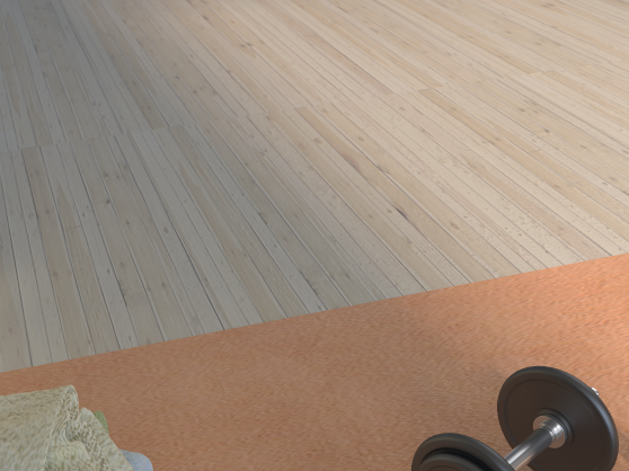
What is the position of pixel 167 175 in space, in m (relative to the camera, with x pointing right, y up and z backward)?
(-0.35, 0.14, -2.38)

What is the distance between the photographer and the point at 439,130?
102 inches

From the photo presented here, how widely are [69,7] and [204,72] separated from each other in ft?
3.53

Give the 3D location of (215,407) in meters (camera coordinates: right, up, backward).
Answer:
(-0.15, -0.27, -1.55)

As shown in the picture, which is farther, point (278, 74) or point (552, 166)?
point (278, 74)

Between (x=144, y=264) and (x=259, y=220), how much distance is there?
0.96ft

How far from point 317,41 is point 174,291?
167 centimetres

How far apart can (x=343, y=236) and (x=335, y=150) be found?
0.47 m

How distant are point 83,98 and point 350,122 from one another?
806 millimetres

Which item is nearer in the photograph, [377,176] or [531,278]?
[531,278]

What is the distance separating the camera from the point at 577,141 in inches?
98.7

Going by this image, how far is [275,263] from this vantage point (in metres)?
1.98

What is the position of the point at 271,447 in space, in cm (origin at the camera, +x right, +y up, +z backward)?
(-6, -31, -146)

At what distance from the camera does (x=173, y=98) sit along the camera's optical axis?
9.43 feet

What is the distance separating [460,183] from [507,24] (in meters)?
1.33

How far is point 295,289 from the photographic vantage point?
1885 millimetres

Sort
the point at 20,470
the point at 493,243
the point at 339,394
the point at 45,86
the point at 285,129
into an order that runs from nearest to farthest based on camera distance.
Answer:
the point at 20,470, the point at 339,394, the point at 493,243, the point at 285,129, the point at 45,86

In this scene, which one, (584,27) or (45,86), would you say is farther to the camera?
(584,27)

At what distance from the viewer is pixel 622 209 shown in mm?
2167

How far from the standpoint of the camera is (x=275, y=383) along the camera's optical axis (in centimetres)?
161

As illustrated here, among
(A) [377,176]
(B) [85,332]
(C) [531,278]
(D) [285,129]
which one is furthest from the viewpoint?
(D) [285,129]

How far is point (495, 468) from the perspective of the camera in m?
1.17

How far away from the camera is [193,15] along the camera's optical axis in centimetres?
370
